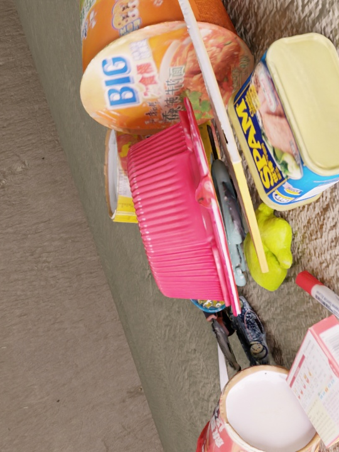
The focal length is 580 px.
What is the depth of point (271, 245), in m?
0.554
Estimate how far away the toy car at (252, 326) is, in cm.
70.3
